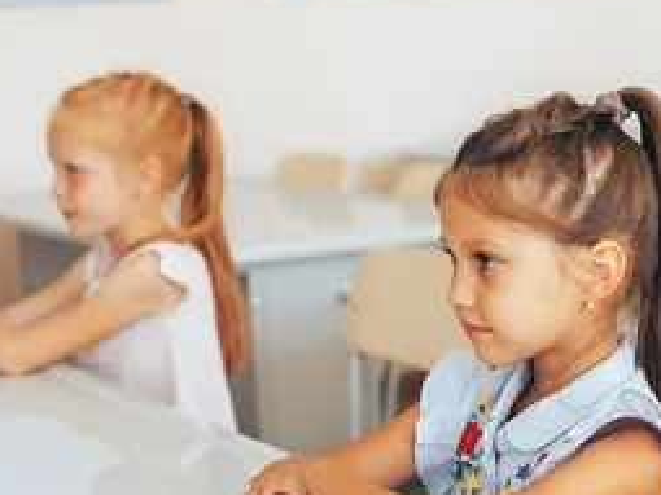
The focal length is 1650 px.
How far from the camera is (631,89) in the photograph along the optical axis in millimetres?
1365

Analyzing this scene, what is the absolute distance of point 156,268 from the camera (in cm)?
219

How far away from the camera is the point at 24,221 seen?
363 cm

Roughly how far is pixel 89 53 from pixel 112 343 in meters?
2.38

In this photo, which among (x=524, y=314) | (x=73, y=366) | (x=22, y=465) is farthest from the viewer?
(x=73, y=366)

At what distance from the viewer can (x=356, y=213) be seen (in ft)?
11.3

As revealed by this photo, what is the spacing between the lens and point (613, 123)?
135 centimetres

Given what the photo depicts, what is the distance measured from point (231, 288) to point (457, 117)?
9.69ft

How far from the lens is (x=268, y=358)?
3140 millimetres

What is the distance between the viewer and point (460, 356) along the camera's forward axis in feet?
4.94

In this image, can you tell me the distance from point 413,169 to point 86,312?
199cm

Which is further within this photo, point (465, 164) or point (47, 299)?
point (47, 299)

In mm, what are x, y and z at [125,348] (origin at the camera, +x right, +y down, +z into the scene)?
(-276, 137, 2241)

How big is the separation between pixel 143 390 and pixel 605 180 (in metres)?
1.06

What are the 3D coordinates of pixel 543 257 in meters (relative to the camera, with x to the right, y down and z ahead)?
(0.17, 0.01, 1.32)

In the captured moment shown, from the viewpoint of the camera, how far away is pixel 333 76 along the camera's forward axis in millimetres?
4904

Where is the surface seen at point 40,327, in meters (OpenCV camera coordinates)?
(-0.36, 0.10, 2.05)

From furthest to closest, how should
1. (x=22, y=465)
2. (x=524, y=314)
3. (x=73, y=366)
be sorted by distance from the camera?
(x=73, y=366) → (x=22, y=465) → (x=524, y=314)

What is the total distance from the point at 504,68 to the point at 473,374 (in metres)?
3.81

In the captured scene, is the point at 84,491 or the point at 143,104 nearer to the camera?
the point at 84,491

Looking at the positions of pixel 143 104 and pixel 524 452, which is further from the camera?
pixel 143 104

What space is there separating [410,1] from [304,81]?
436mm

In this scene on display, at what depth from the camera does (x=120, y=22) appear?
4556 millimetres
